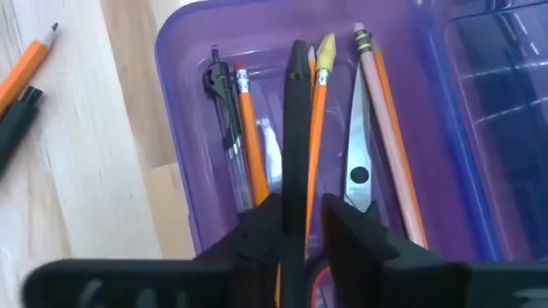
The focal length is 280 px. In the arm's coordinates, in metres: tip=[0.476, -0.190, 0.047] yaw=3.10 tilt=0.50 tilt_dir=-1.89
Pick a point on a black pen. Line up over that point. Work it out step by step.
Black pen: at (296, 128)
Spot straight below the gripper: (302, 203)
Offset right in the picture: about -0.003 m
Offset up in the picture: about 0.029 m
Picture right, in the arm's axes = (cos(yaw), sin(yaw)) = (cos(3.10), sin(3.10)) = (-0.999, 0.042)
Picture up, in the arm's axes = (-sin(yaw), cos(yaw)) = (-0.042, -0.999)
Move = offset right * picture right + offset up * picture up = -0.003 * (-0.999, 0.042) + 0.029 * (-0.042, -0.999) = (0.002, -0.029) m
Target = tip + move = (0.476, -0.190) + (0.002, -0.029) = (0.478, -0.219) m
Length of the move = sqrt(0.002^2 + (-0.029)^2) = 0.029 m
Lined up already (within 0.02 m)? 0.029 >= 0.02, so no
